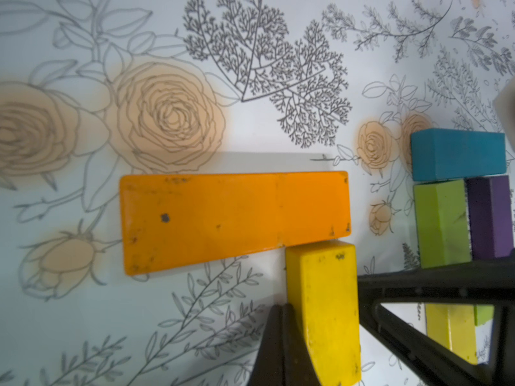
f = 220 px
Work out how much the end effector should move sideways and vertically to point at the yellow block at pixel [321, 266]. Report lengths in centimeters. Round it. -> Go 2 centimeters to the right and 2 centimeters up.
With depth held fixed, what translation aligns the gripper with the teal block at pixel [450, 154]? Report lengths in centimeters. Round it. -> 10 centimeters to the right and 5 centimeters up to line up with the teal block at pixel [450, 154].
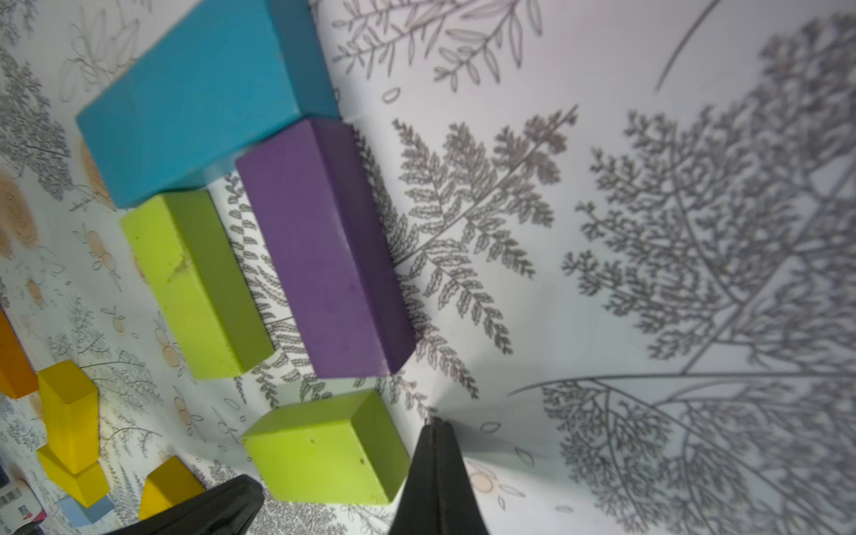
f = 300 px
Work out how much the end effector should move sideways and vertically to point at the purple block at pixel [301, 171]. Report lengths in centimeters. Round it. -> Go 3 centimeters to the left and 8 centimeters up.
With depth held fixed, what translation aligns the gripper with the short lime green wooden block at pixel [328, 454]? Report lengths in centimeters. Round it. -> 3 centimeters to the left and 1 centimeter down to line up with the short lime green wooden block at pixel [328, 454].
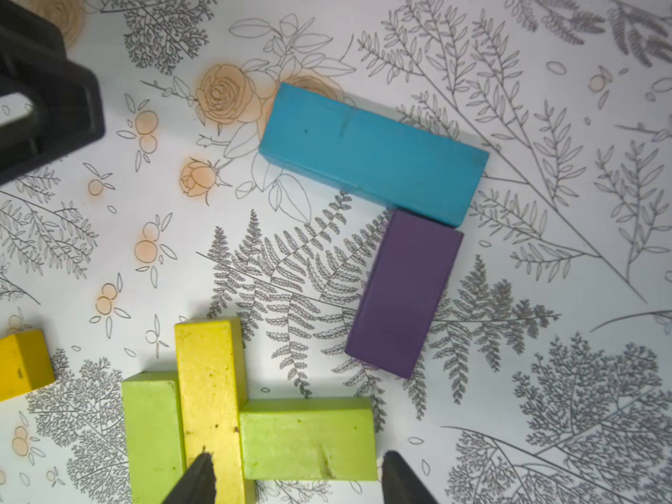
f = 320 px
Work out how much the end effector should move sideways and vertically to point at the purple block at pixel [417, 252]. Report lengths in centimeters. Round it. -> Go 5 centimeters to the right and 4 centimeters up.
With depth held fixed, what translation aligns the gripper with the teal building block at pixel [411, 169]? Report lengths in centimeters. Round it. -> 5 centimeters to the right and 7 centimeters up to line up with the teal building block at pixel [411, 169].
